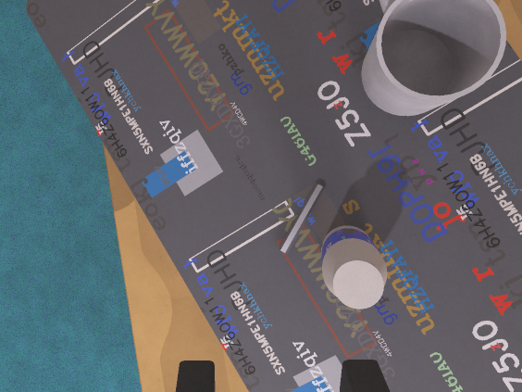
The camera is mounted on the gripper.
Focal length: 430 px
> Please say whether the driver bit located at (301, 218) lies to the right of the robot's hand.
Yes
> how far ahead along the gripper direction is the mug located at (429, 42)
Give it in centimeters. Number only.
27.8
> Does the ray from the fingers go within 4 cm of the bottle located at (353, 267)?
No
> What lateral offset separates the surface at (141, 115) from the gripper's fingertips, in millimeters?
left 91
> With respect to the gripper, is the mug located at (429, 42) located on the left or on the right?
right
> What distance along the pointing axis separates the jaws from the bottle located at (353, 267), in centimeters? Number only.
15.1
